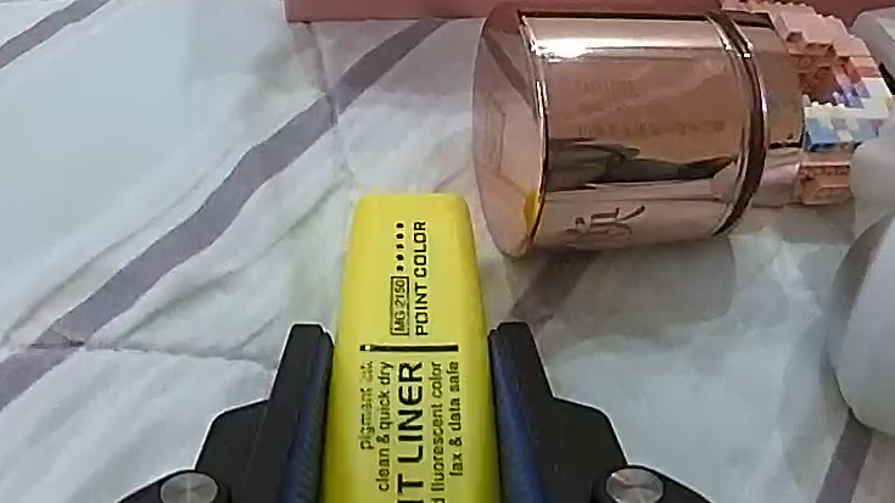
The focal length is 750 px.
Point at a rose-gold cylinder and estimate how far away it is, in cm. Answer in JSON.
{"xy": [617, 130], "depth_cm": 11.6}
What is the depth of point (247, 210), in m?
0.140
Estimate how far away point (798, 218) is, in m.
0.150
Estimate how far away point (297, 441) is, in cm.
8.4
